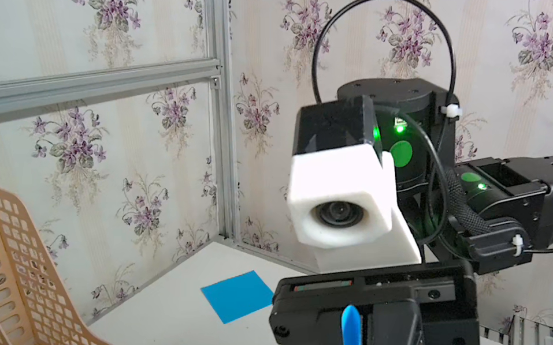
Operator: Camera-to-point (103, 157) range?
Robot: Somewhere near 78.4 cm.
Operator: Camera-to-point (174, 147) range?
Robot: Somewhere near 91.2 cm.
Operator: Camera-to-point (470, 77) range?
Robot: Somewhere near 67.6 cm.
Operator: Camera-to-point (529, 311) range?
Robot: Somewhere near 70.7 cm.
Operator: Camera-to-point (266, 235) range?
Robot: Somewhere near 105.3 cm.
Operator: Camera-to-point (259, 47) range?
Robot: Somewhere near 90.8 cm.
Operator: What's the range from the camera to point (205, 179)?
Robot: Maybe 100.6 cm.
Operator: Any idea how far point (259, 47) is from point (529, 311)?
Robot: Around 79.2 cm, point to point.
